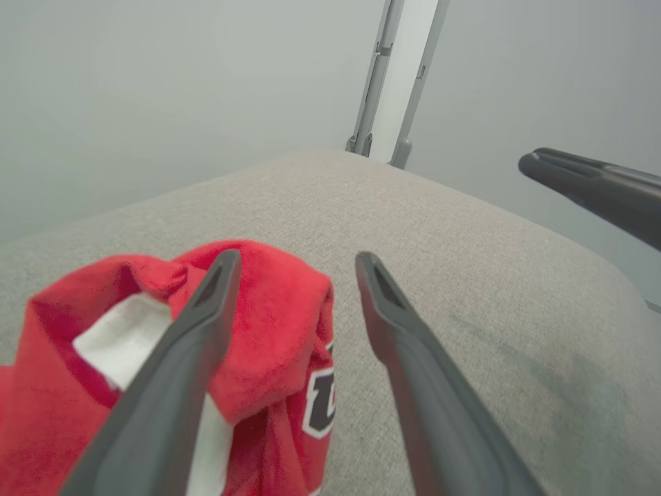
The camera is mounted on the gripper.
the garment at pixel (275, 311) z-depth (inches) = 4.6
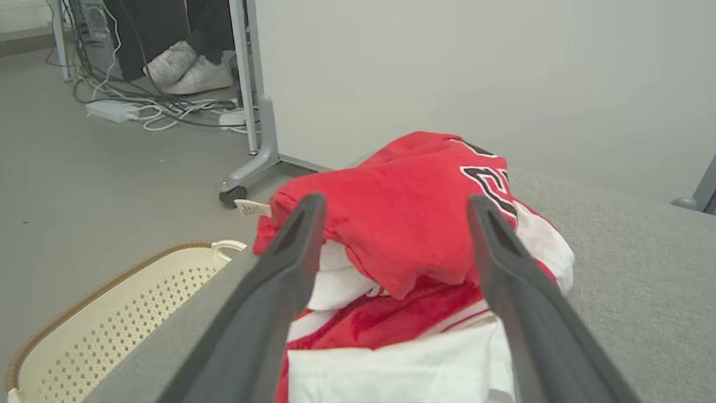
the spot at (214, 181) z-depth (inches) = 43.6
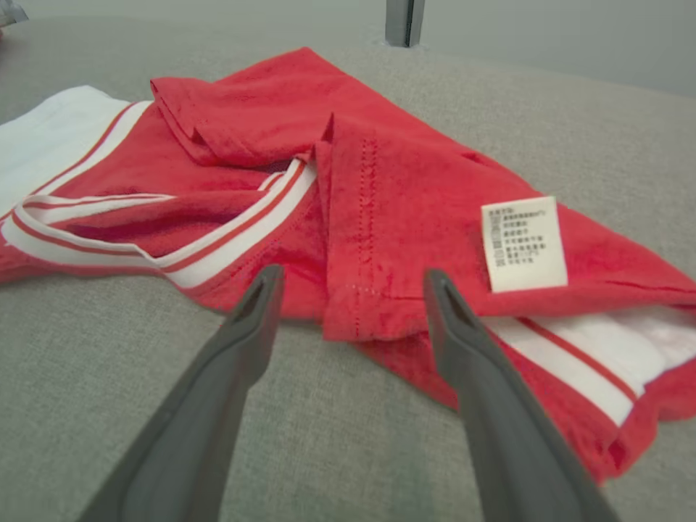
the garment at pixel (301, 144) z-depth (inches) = 7.7
